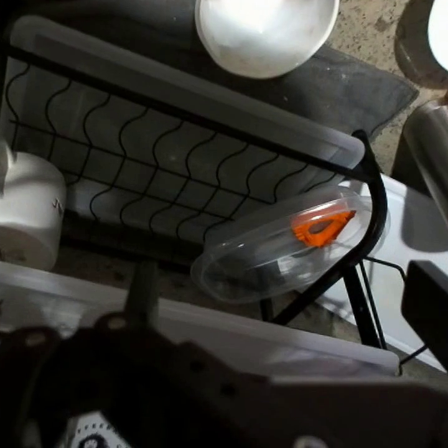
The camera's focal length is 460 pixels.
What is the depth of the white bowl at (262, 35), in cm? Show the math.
Real span ≈ 9.8 cm
Edge pixels: (200, 39), (326, 39)
Span in the image = 326 − 200 = 126 px
Depth = focal length × real span ÷ span in the image = 460 × 9.8 ÷ 126 = 35.8 cm
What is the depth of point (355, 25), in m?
0.45
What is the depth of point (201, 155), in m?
0.50
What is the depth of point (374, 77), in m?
0.49
